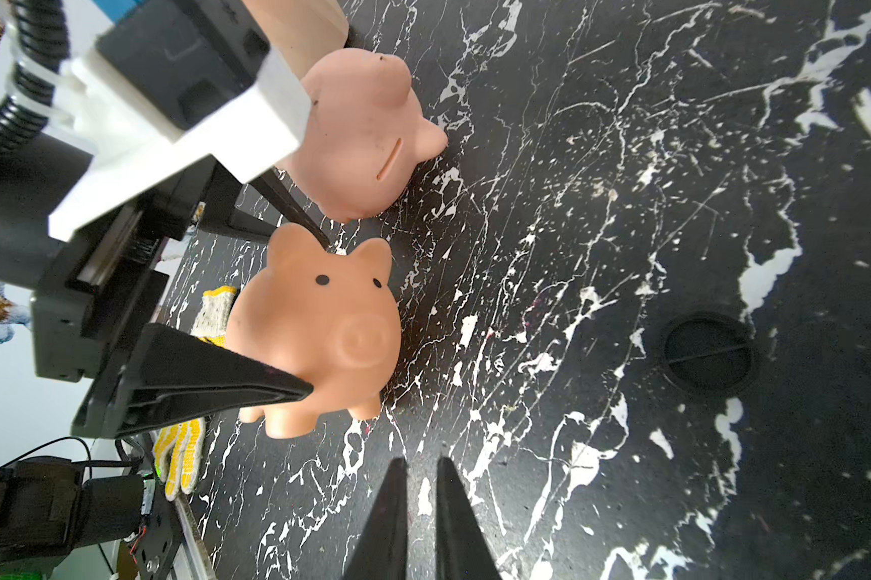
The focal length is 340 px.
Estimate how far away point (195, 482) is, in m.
0.37
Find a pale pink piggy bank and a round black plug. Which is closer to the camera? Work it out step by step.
Pale pink piggy bank: at (361, 133), depth ≈ 22.9 cm
Round black plug: at (708, 352), depth ≈ 14.7 cm
Comparison: 14.7 < 22.9
Closer: round black plug
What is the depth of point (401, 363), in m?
0.25
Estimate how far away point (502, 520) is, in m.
0.18
